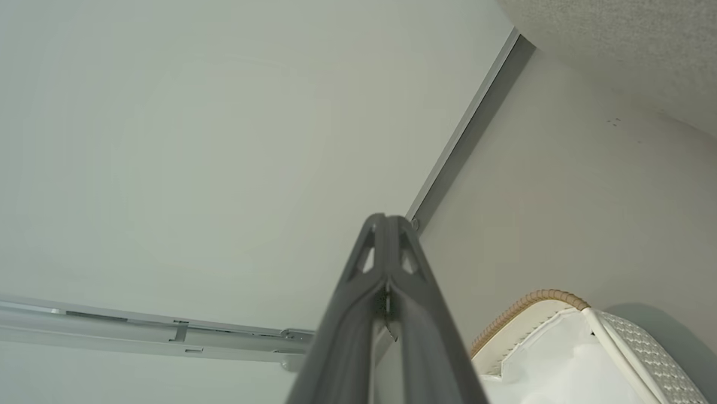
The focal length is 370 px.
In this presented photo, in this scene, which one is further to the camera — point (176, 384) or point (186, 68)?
point (176, 384)

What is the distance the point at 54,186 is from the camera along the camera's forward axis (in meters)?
0.67

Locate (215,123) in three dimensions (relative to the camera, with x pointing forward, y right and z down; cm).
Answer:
(67.0, -25.6, -14.1)

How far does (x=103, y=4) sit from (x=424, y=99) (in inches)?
21.27

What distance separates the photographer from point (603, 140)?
53.1 cm

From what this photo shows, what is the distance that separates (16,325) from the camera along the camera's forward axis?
2.394ft

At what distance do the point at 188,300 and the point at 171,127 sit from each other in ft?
1.43

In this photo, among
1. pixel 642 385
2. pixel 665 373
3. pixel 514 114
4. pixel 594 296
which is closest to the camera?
pixel 642 385

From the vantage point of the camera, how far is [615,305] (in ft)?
1.51

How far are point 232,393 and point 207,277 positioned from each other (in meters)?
0.25

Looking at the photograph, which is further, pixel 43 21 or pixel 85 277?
pixel 85 277

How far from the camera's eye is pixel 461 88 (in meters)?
0.71

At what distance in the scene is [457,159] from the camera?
867 millimetres

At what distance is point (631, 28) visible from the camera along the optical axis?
0.698 feet

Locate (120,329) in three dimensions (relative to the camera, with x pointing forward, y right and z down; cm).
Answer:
(80.1, -50.6, 27.1)

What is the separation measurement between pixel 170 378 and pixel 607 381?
762 millimetres

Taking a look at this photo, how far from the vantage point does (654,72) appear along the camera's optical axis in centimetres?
22.9

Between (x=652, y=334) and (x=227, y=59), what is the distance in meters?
0.71

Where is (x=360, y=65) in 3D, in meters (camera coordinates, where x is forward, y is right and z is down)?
(0.656, 0.004, -0.245)

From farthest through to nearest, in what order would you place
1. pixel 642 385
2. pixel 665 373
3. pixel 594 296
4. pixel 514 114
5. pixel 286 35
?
pixel 514 114
pixel 286 35
pixel 594 296
pixel 665 373
pixel 642 385

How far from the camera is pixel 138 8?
0.55 m

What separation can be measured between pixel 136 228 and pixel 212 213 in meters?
0.15
